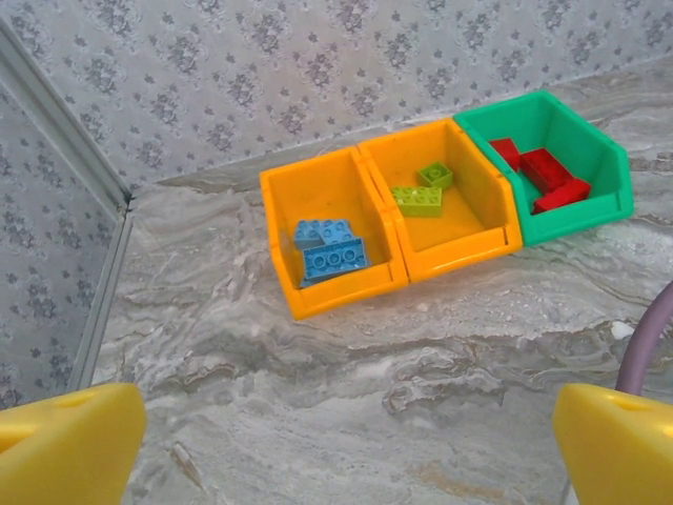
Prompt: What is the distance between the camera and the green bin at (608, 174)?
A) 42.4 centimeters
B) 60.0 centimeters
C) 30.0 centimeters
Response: A

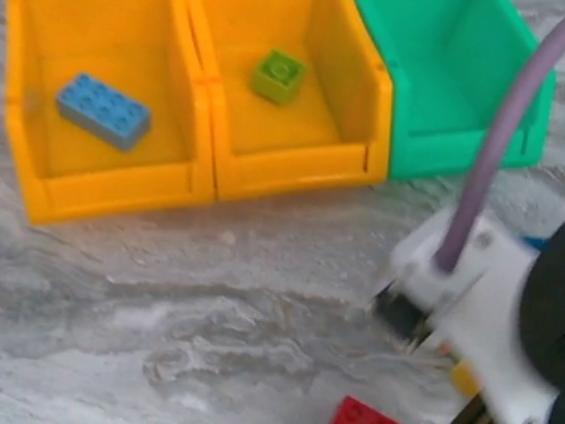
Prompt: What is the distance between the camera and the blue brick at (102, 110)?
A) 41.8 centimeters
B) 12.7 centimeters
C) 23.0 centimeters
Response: A

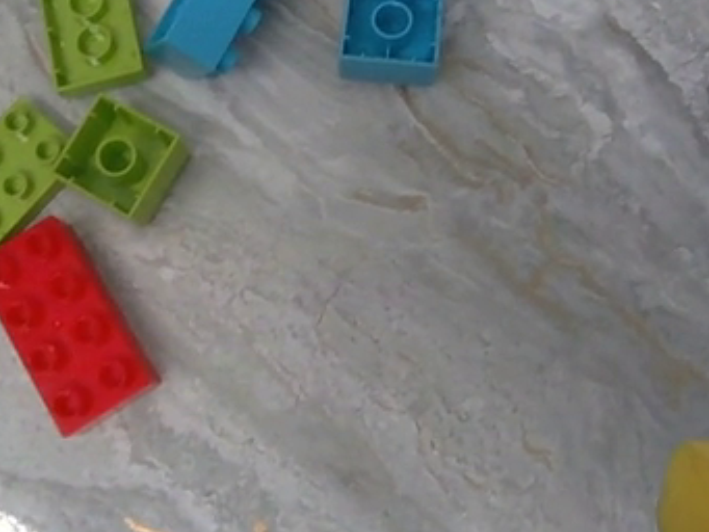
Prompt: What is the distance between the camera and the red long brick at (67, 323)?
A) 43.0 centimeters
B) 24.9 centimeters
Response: B

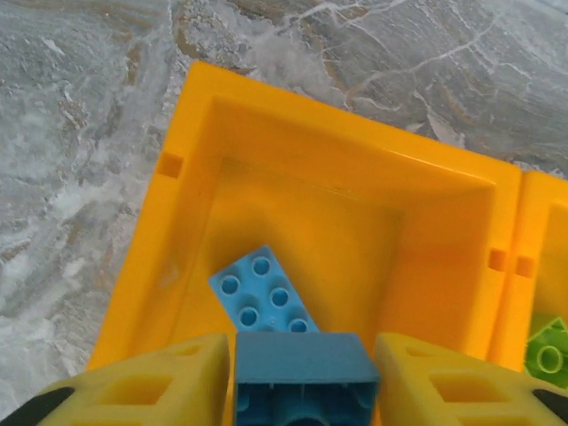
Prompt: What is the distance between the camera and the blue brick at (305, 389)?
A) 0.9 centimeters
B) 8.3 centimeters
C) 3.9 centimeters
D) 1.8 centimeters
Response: B

